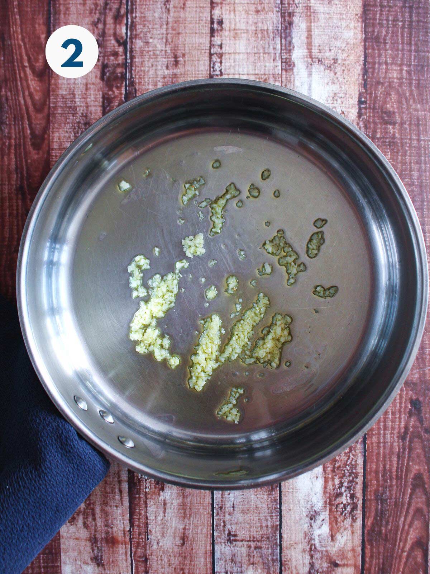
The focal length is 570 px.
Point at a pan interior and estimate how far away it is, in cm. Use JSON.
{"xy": [153, 212], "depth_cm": 38.0}
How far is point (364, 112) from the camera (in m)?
0.382
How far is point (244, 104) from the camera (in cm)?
37.7
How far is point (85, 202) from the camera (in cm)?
38.7
